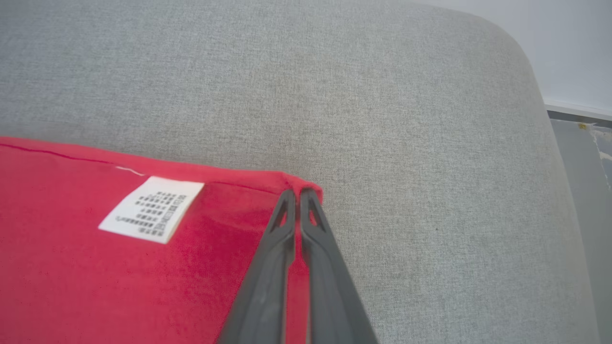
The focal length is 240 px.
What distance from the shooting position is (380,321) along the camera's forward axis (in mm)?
147

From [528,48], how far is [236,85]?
55.7 centimetres

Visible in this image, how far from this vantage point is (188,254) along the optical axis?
0.450 ft

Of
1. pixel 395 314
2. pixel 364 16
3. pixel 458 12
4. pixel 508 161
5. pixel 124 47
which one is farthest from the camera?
pixel 458 12

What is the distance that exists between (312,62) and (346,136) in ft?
0.231

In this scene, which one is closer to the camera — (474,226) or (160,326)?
(160,326)

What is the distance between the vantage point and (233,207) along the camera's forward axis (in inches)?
5.65

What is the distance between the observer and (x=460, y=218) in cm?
17.3

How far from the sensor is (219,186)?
148mm

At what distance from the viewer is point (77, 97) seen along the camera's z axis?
0.505 feet

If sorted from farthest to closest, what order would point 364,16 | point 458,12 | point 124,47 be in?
point 458,12
point 364,16
point 124,47

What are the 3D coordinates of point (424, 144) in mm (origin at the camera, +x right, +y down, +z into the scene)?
(91, -36, 184)

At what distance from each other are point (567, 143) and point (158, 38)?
96.7 centimetres

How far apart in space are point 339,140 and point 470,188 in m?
0.109

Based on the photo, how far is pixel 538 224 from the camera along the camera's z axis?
0.613 feet

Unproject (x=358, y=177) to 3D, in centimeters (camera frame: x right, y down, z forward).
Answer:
(3.6, -0.9, 16.7)

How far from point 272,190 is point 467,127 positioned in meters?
0.175

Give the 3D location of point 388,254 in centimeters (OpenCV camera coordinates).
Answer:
(5.4, 4.3, 15.7)

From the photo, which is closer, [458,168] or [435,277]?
[435,277]

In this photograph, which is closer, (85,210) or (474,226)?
(85,210)

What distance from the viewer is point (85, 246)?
12.9 centimetres

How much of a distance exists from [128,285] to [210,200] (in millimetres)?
65

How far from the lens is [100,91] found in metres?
0.157
